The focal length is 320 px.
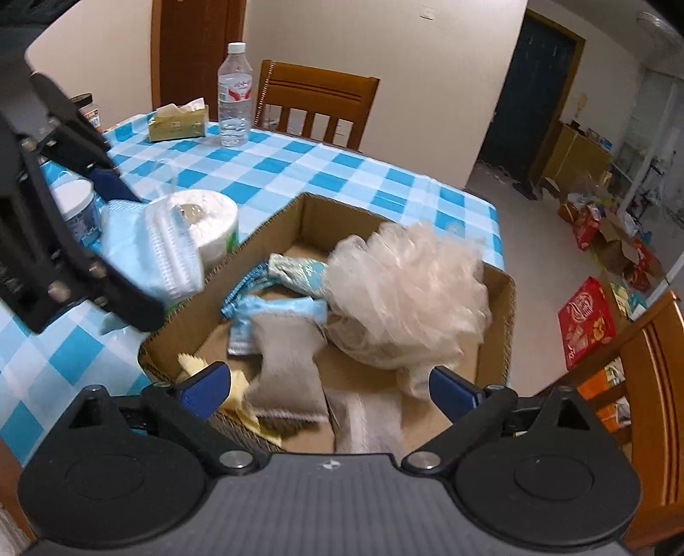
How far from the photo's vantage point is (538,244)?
6.544 feet

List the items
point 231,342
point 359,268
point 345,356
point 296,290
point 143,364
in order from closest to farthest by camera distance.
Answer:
point 143,364 → point 359,268 → point 231,342 → point 345,356 → point 296,290

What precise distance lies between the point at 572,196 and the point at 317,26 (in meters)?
2.915

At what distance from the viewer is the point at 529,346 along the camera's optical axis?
1326 millimetres

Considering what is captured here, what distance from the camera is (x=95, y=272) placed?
87mm

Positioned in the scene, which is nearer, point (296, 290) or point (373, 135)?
point (296, 290)

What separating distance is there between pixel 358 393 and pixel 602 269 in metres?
2.920

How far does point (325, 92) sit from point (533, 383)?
4.649ft

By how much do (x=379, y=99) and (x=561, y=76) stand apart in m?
2.542

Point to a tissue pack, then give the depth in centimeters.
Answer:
[178, 124], 56.3 centimeters

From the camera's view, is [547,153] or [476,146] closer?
[476,146]

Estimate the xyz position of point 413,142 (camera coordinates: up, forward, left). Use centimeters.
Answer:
(98.9, 186.8, -53.3)

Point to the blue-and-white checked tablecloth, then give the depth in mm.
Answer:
(299, 167), 544 mm

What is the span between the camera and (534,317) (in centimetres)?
146.5

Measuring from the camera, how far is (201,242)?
23.4cm

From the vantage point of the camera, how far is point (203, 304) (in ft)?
0.808

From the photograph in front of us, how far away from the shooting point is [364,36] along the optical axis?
1.476 meters

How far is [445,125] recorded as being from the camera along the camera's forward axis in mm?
1717

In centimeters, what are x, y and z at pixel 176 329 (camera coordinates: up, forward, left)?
(-2.7, 22.0, 11.7)
